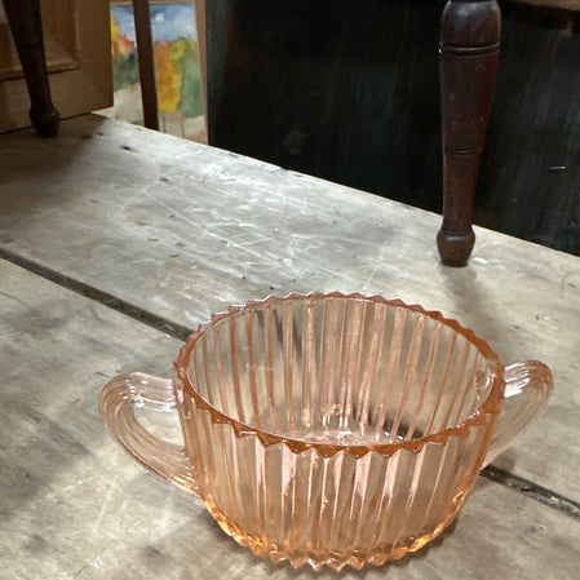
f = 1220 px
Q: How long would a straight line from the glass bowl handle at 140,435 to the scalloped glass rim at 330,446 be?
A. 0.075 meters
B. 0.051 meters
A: A
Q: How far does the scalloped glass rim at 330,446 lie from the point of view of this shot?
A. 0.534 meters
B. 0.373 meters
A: B
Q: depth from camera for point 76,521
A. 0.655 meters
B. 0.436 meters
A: B
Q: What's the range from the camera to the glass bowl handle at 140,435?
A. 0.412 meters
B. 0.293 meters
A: A
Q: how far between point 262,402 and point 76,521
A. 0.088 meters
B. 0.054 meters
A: A
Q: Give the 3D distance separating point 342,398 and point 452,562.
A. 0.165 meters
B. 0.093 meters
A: B
